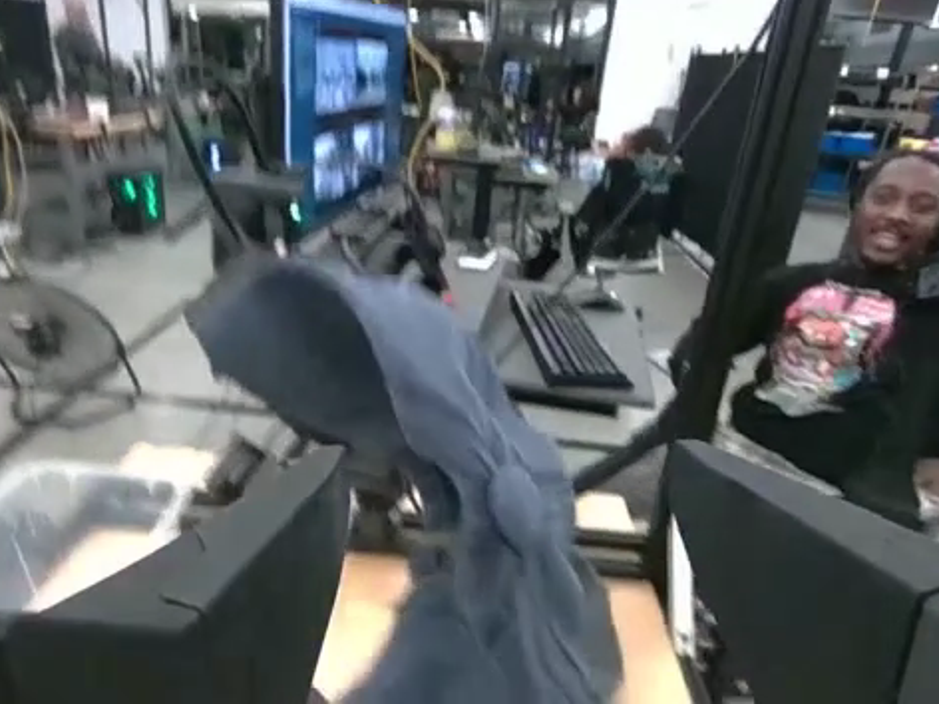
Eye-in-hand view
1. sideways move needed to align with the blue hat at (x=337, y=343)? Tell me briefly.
Roughly 1.7 in to the left for the blue hat at (x=337, y=343).
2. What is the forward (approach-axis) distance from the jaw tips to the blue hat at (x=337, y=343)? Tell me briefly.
About 3.7 in, forward only.
